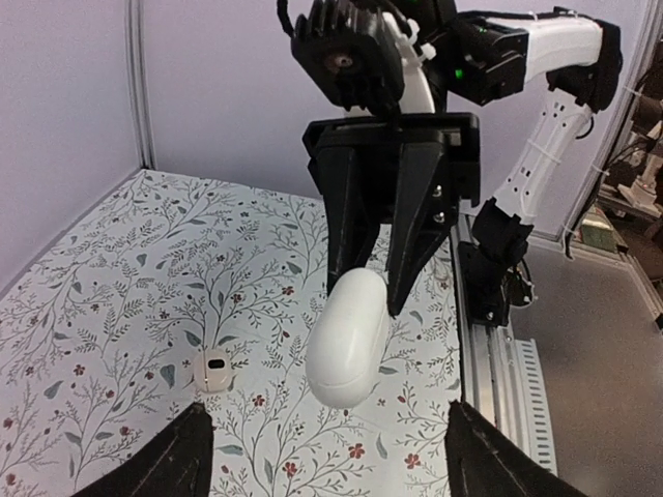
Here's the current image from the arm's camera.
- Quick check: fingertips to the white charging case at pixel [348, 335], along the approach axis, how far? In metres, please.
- ~0.034 m
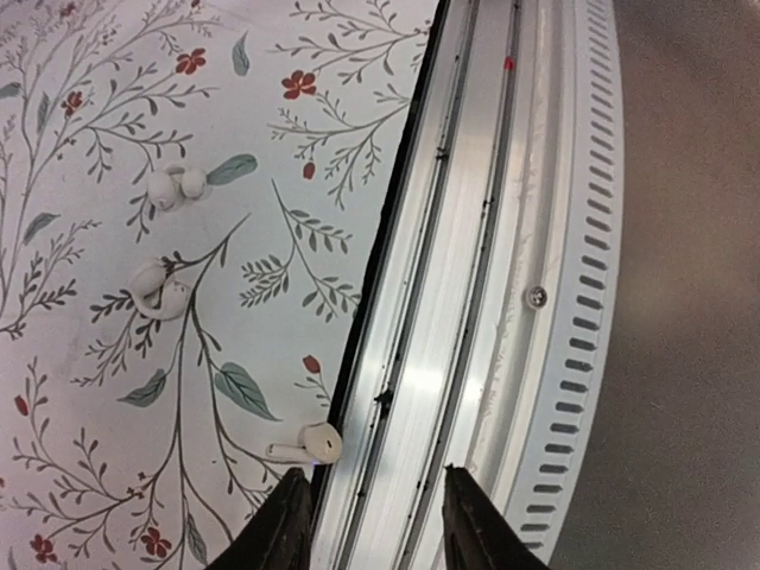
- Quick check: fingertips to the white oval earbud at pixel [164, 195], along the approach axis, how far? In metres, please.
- ~0.096 m
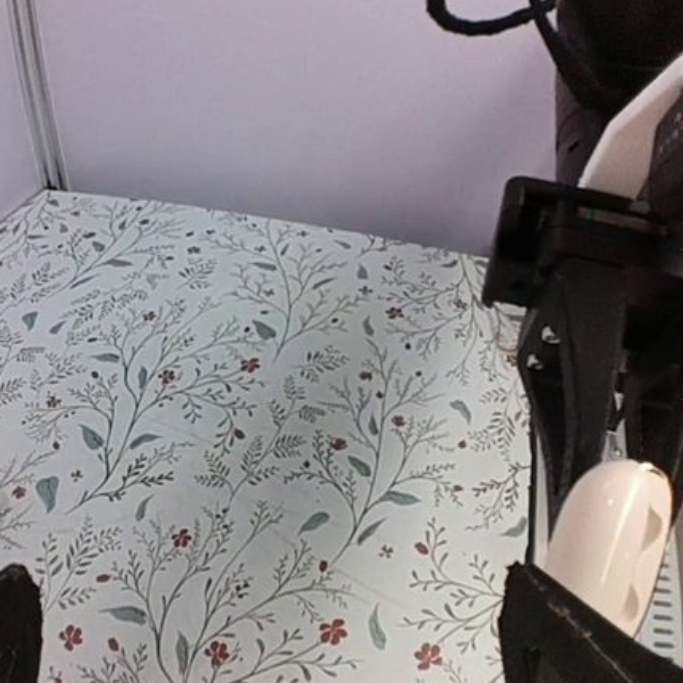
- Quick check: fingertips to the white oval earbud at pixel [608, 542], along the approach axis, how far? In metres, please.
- ~0.007 m
